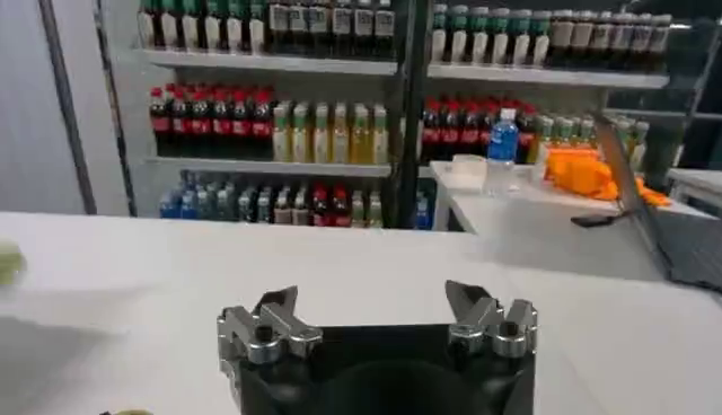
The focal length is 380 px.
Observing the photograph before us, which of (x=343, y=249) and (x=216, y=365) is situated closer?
(x=216, y=365)

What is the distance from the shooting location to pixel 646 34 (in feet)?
4.222

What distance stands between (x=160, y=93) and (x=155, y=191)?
0.530m

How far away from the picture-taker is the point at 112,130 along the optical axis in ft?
6.135

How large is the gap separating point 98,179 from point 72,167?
0.136 meters

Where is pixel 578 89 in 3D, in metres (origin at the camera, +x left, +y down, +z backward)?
(-0.926, -0.544, -1.612)

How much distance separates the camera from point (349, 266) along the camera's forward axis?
1.815 feet

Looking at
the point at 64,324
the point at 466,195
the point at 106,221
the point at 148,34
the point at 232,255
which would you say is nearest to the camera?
the point at 64,324

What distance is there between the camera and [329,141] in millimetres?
1354

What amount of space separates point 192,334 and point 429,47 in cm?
106.5

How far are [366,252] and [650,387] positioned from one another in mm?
382

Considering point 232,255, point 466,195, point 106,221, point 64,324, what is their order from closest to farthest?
point 64,324
point 232,255
point 106,221
point 466,195

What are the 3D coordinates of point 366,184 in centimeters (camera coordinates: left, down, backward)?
(-0.3, -12.7, -157.5)

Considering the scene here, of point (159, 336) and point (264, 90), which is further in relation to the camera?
point (264, 90)

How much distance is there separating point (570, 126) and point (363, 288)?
1.233 m

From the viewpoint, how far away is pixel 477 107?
1.369 meters

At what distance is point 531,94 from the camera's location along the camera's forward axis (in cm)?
159.9

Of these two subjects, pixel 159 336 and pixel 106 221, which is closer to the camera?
pixel 159 336

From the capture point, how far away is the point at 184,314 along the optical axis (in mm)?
432

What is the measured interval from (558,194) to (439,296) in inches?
25.06

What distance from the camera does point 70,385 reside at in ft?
1.083

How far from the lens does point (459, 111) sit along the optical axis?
4.462 feet

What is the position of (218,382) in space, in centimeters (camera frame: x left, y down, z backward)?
(13.5, 15.4, -34.1)
